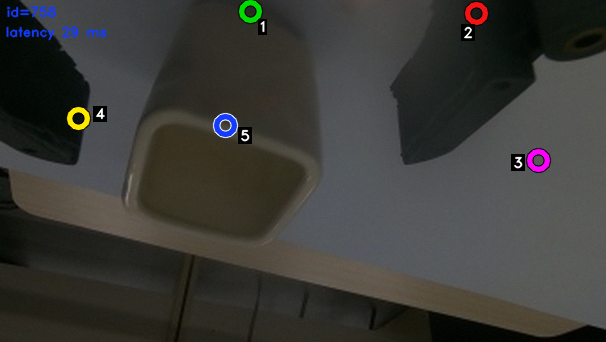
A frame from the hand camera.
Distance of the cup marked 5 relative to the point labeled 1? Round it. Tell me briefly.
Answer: Roughly 11 centimetres in a straight line.
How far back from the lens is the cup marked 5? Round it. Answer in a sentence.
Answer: The cup marked 5 sits about 15 centimetres away.
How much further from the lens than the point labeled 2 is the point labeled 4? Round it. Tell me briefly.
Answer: Estimated 2 centimetres.
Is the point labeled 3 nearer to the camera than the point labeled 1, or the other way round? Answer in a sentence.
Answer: The point labeled 1 is closer.
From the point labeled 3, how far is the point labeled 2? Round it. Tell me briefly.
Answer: 30 centimetres or so.
